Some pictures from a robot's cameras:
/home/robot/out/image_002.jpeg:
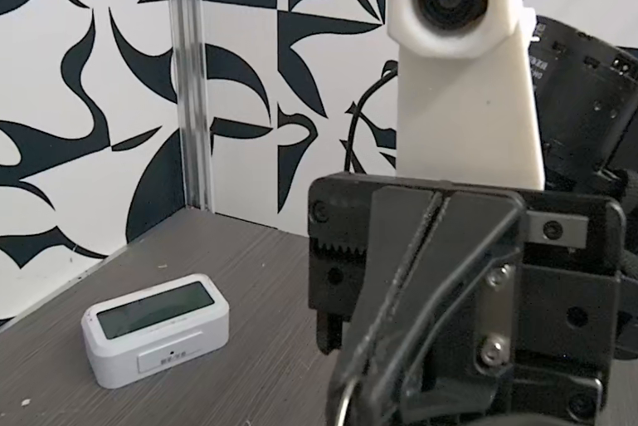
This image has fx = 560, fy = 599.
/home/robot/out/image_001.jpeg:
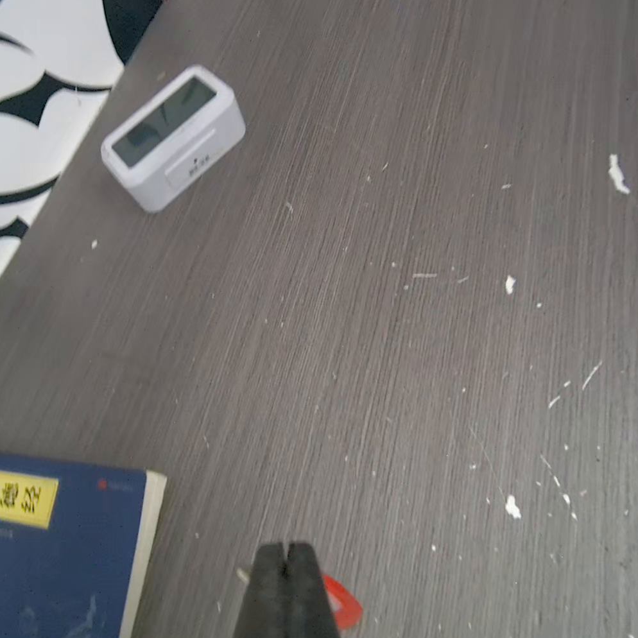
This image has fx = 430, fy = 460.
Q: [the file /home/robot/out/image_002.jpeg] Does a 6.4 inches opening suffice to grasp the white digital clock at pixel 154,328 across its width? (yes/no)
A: yes
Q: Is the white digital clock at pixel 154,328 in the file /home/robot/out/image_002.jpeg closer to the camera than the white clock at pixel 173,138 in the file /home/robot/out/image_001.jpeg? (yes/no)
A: no
